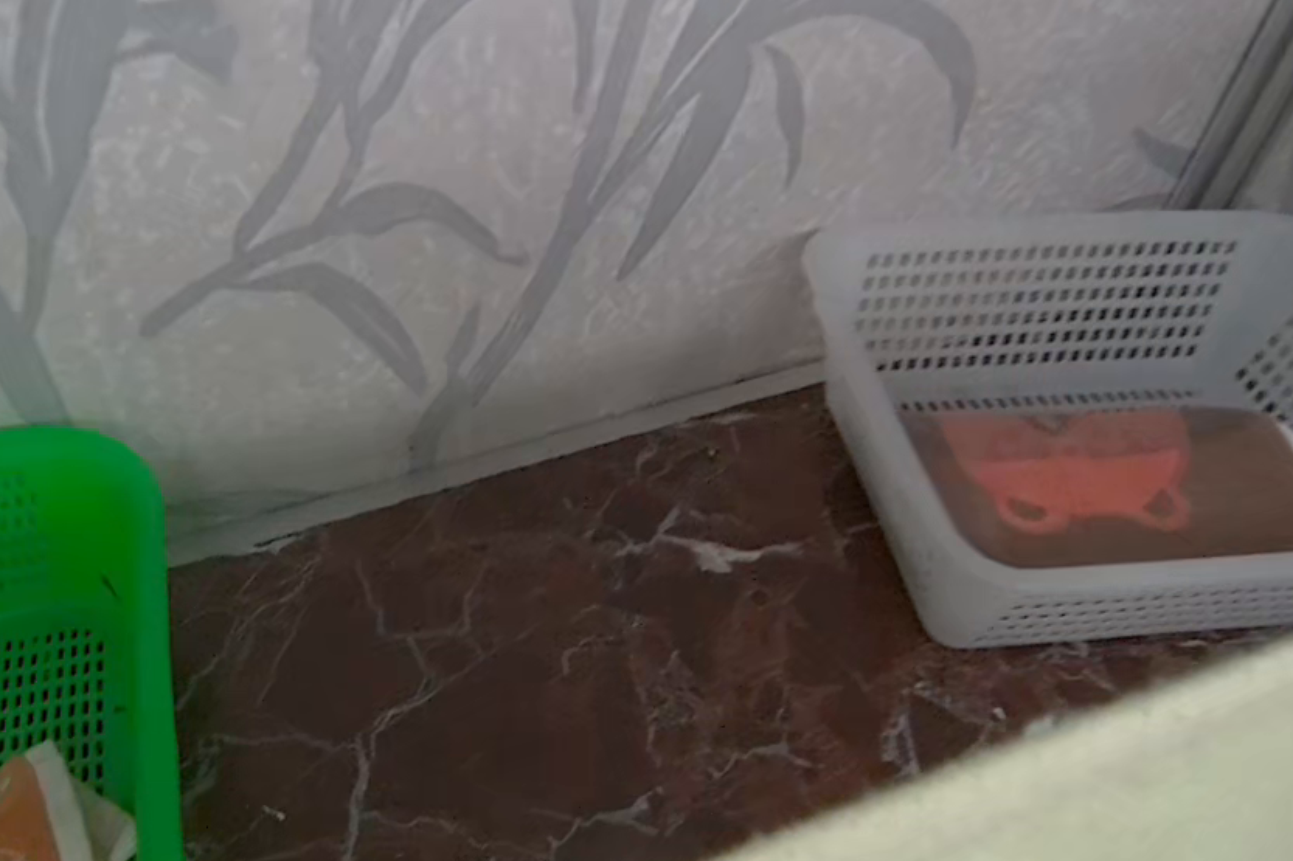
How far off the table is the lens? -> 48 cm
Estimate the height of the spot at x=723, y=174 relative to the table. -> 14 cm
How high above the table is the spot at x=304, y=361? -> 8 cm
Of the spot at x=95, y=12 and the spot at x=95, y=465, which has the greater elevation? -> the spot at x=95, y=12
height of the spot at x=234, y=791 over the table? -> 0 cm
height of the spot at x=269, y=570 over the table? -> 0 cm
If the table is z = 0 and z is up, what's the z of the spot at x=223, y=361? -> 9 cm
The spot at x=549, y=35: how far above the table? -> 24 cm
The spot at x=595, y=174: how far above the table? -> 16 cm
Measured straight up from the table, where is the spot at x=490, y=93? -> 21 cm
